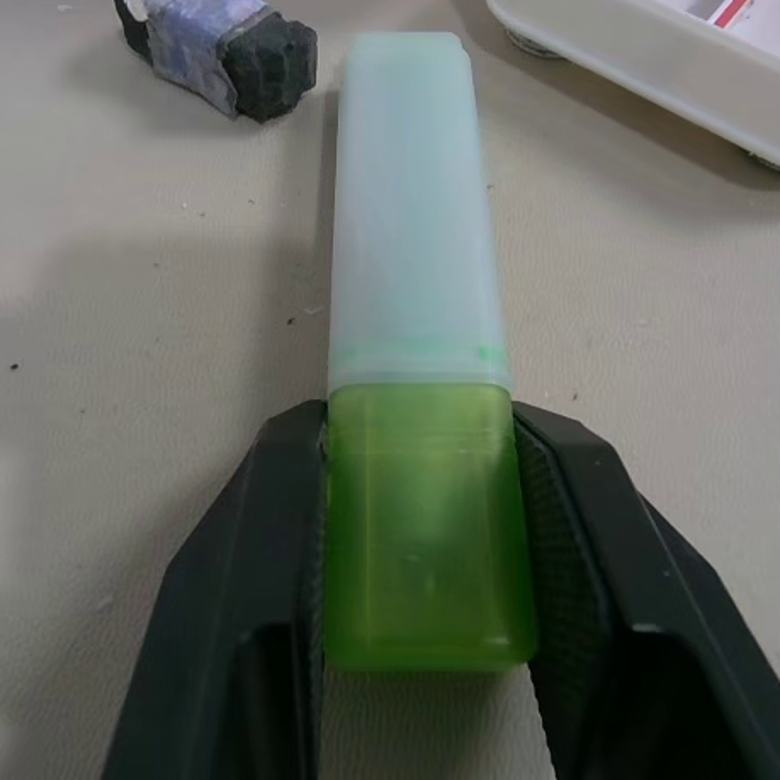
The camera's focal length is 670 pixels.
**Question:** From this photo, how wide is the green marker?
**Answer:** It's about 2.7 cm across.

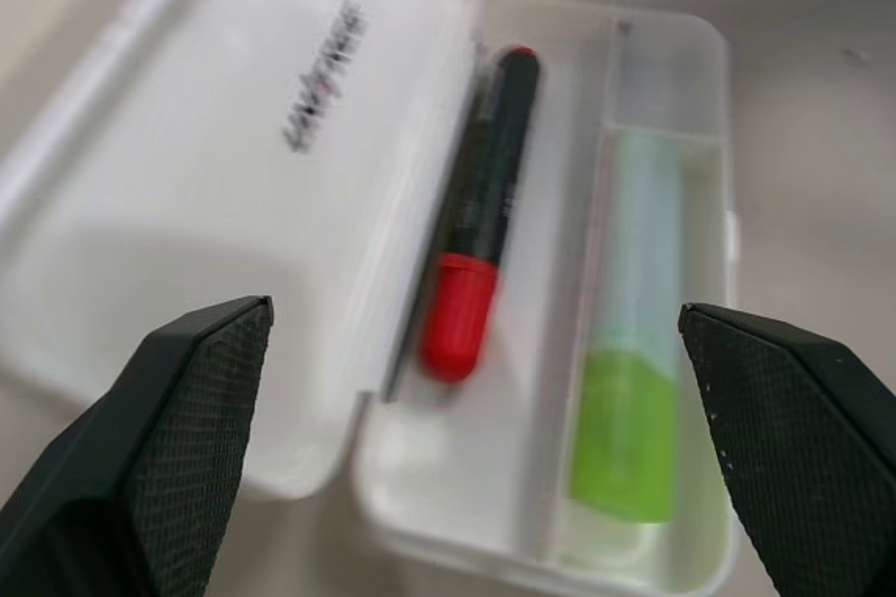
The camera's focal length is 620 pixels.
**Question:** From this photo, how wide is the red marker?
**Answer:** It's about 1.7 cm across.

